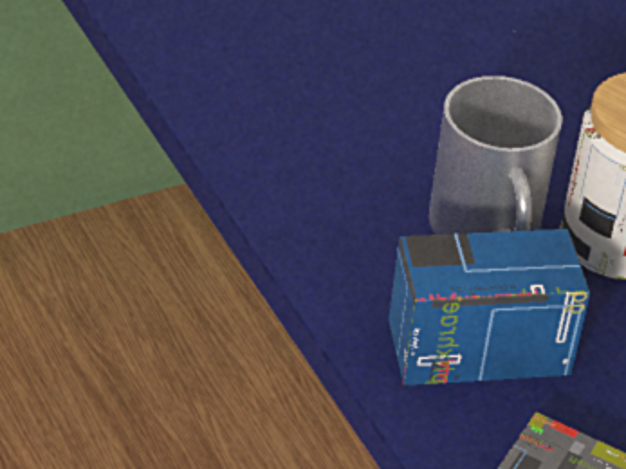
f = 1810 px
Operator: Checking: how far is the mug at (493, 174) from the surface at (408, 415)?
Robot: 0.18 metres.
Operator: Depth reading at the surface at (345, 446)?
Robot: 2.38 metres.
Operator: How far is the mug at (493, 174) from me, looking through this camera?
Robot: 1.25 metres.
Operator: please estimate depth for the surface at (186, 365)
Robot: 2.47 metres.
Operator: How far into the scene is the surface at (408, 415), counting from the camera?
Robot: 1.19 metres.
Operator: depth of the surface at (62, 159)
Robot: 2.60 metres.
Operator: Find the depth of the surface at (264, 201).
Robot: 1.33 metres.
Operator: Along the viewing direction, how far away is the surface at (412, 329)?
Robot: 1.17 metres.
